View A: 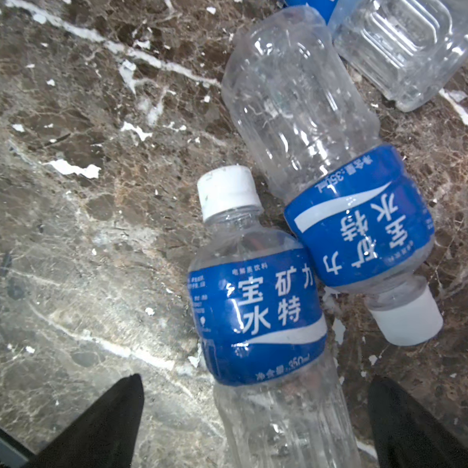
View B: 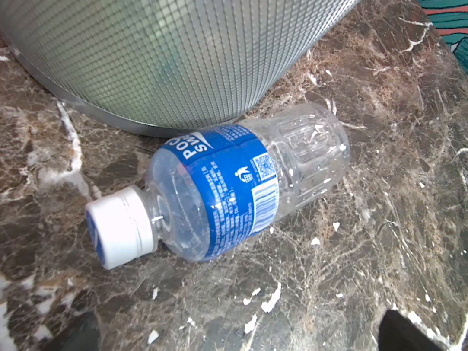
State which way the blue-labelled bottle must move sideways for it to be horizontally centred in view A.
left
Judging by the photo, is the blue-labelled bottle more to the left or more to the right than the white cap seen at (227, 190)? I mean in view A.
right
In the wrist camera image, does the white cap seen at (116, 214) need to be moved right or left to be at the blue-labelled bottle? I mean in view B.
right
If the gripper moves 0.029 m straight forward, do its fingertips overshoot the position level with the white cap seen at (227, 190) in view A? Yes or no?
No.
